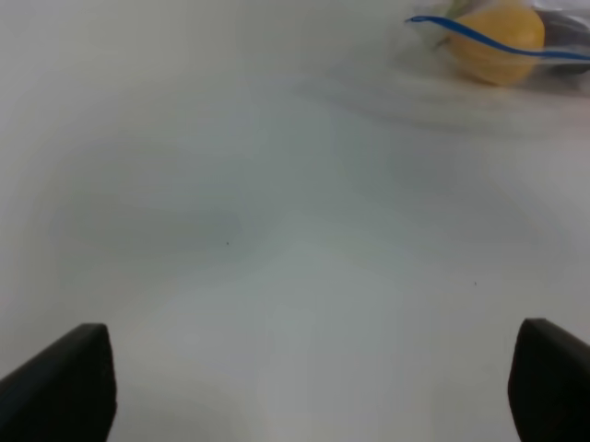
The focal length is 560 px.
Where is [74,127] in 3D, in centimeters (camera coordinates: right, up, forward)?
(-19.7, 8.5, 49.1)

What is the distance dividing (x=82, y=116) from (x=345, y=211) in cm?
24.8

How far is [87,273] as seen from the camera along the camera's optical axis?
0.411 meters

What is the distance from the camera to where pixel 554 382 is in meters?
0.105

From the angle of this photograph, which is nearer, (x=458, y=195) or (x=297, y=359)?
(x=297, y=359)

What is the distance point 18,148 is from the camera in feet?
1.549

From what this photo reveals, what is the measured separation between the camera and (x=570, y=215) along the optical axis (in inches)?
18.98

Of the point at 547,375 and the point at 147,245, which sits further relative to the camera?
the point at 147,245

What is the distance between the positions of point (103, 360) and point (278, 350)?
10.93 inches

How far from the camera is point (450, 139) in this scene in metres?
0.526

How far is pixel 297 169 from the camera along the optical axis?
19.19 inches

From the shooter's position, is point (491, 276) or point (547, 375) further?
point (491, 276)

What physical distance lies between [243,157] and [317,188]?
7.1 centimetres

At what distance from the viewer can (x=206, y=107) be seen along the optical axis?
1.707 feet

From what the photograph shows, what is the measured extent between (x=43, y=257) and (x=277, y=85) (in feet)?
0.874

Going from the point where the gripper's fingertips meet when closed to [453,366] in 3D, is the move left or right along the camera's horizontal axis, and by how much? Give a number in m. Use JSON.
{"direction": "right", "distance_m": 0.103}

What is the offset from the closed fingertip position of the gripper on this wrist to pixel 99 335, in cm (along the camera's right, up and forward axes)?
(-4.4, 0.7, -0.9)

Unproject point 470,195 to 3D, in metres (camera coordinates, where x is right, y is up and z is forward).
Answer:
(0.148, 0.025, 0.487)

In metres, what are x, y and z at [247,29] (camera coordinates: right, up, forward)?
(-0.055, 0.206, 0.593)

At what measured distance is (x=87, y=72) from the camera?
53.2cm

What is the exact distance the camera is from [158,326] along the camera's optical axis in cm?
39.1

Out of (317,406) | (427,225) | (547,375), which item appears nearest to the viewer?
(547,375)

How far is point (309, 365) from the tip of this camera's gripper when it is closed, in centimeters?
26.8

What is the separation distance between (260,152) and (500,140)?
227 millimetres

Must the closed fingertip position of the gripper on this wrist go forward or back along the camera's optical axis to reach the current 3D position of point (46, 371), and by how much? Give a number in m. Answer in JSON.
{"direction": "back", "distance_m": 0.026}

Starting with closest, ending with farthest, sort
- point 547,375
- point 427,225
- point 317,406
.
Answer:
point 547,375
point 317,406
point 427,225

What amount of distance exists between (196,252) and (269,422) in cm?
14.0
